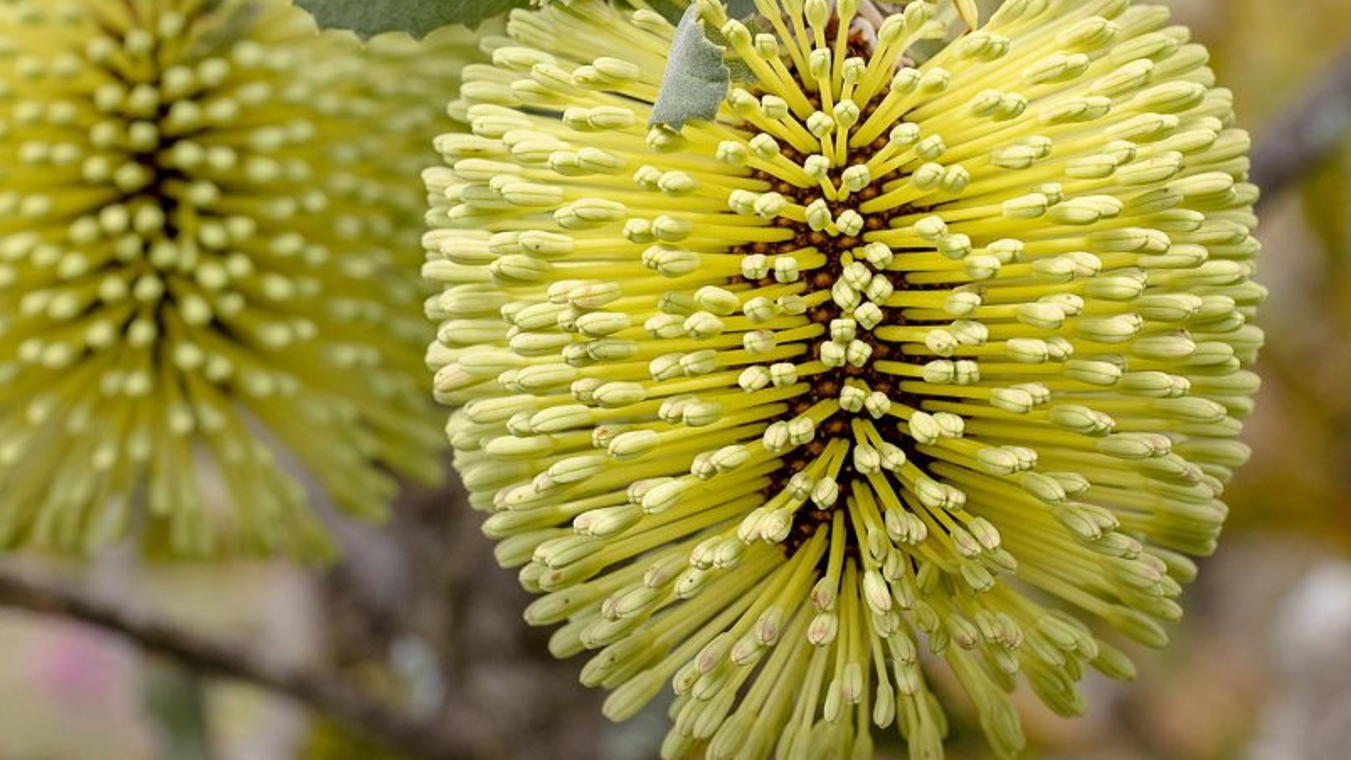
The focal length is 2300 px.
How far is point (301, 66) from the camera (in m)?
0.329
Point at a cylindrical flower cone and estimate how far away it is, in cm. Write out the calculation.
Location: (845, 357)
Endpoints: (441, 384), (1255, 330)
Span in the image = sqrt((1255 - 441)^2 + (384 - 330)^2) = 816 px
Physical span: about 9.4 cm
Depth = focal length * physical span / span in the image = 2300 * 9.4 / 816 = 26.5 cm
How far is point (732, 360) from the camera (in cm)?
26.2
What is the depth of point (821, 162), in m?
0.262
